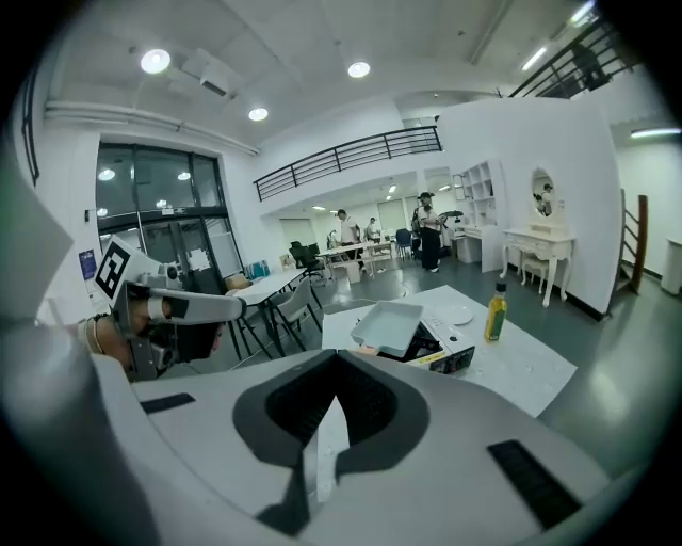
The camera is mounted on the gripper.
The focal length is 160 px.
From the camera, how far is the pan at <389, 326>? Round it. about 0.49m
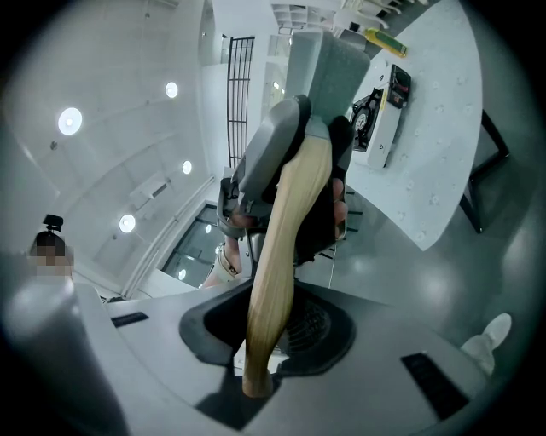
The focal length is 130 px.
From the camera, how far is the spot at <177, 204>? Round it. about 4.80m
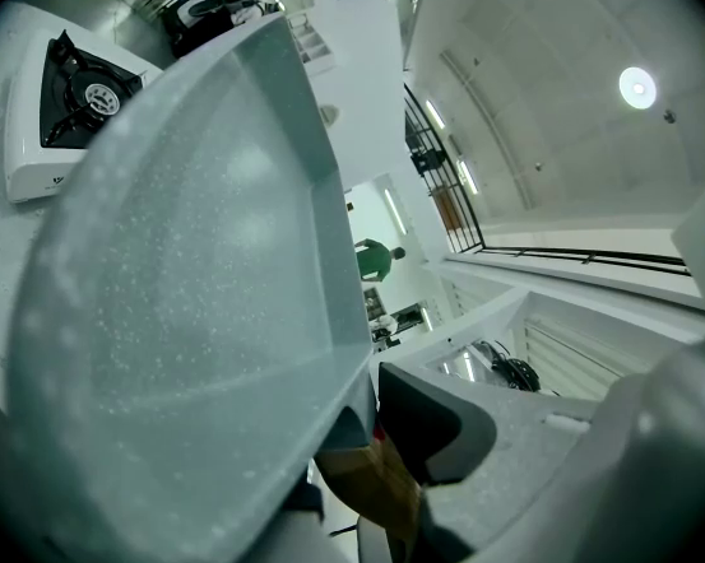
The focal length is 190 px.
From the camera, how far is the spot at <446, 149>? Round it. about 5.47m
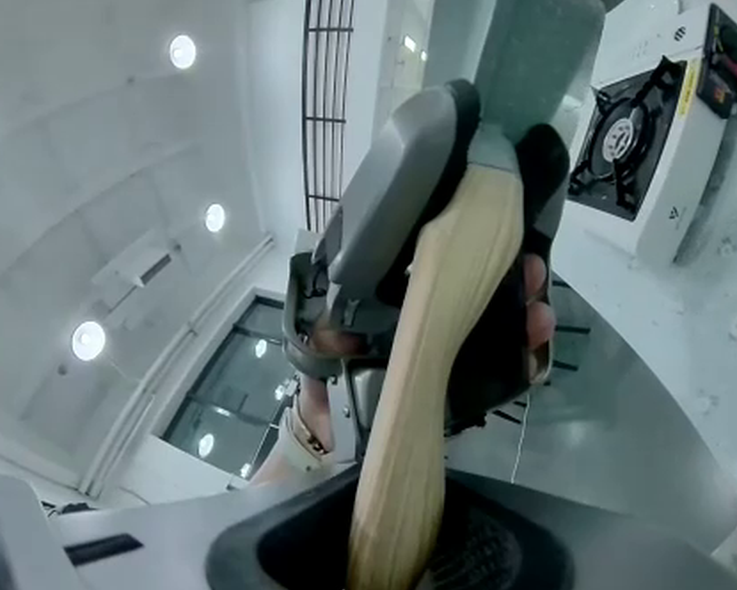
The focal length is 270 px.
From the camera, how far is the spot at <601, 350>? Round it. about 1.13m
